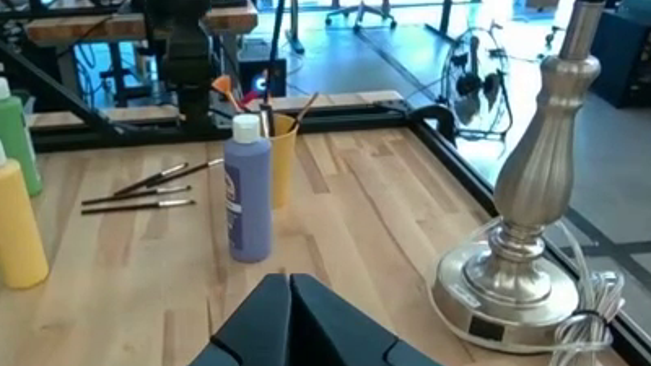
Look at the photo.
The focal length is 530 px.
Question: Figure out whether the spot at pixel (624, 158) or the spot at pixel (428, 231) is nearer the camera.
Answer: The spot at pixel (428, 231)

Question: Figure out whether the spot at pixel (562, 121) or the spot at pixel (132, 187) is nearer the camera.
Answer: The spot at pixel (562, 121)

Question: Figure out whether the spot at pixel (425, 298) or the spot at pixel (148, 215) is nearer the camera.
Answer: The spot at pixel (425, 298)

